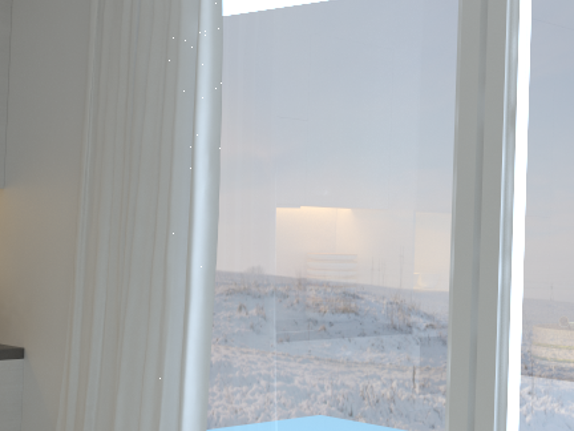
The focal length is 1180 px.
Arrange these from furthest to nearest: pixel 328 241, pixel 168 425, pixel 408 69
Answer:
1. pixel 168 425
2. pixel 328 241
3. pixel 408 69

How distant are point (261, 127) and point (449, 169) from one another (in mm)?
806

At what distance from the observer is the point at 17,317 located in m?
4.65

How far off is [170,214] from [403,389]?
982mm

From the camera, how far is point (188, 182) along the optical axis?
150 inches

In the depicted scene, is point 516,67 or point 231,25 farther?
point 231,25

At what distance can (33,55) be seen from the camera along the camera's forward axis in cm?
464

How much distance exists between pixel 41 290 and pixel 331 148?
1510 mm

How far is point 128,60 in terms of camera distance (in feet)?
13.3

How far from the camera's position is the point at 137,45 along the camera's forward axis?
13.1 ft

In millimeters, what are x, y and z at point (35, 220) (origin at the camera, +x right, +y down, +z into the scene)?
(-937, 16, 4585)

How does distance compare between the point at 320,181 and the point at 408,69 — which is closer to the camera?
the point at 408,69

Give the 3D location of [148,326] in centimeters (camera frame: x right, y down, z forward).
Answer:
(-44, 36, 387)

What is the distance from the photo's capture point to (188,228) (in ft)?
12.5

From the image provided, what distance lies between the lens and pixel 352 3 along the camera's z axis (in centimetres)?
350

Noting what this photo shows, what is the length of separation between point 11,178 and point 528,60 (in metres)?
2.42

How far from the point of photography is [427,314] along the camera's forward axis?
3.24 m

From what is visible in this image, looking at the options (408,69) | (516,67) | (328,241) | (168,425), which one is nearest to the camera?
(516,67)

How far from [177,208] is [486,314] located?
3.88 feet

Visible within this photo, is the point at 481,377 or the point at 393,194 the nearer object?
the point at 481,377

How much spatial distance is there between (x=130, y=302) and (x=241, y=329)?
372mm

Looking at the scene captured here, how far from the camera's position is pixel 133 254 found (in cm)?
390

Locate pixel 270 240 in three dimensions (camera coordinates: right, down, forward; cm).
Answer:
(-5, 8, 373)
